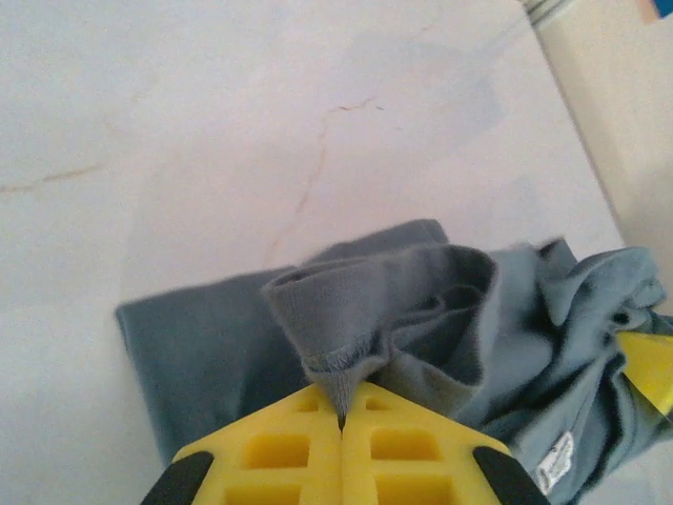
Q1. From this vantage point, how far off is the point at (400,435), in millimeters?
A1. The point at (400,435) sits about 72 mm away.

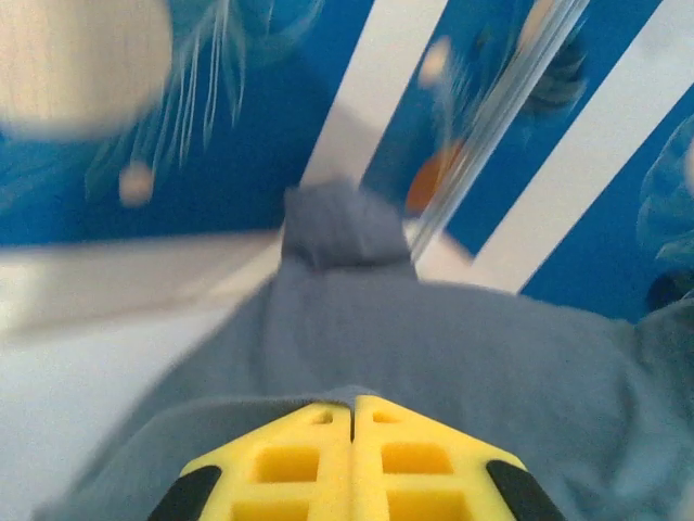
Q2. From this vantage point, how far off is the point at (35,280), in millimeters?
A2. The point at (35,280) sits about 462 mm away.

